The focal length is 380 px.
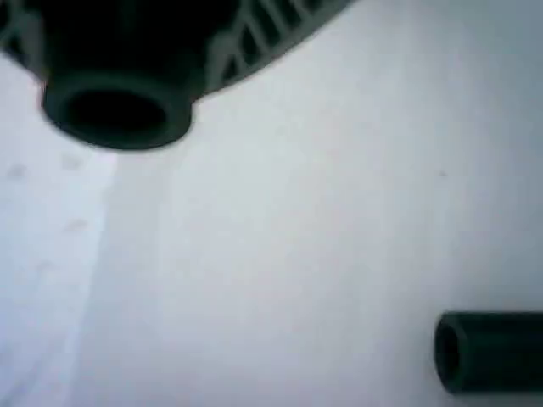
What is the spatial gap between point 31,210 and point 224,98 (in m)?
0.14

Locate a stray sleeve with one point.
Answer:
[489, 353]

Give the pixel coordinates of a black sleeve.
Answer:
(114, 114)

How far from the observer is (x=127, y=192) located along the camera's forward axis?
25.4cm

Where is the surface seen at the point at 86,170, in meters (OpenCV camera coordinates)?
(-0.117, -0.018, 0.251)

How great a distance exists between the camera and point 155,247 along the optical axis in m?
0.26

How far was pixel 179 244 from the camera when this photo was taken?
0.850 feet

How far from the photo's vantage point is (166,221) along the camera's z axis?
0.26 m

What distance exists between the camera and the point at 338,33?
0.27m

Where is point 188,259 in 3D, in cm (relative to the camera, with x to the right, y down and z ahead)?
(-5.2, 4.1, 26.0)

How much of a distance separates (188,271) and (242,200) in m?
0.06

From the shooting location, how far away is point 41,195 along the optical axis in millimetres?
248

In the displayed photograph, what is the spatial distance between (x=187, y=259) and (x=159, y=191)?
1.97 inches

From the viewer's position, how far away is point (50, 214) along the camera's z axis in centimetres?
24.8

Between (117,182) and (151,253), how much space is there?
0.05 m

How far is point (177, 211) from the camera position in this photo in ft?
0.85
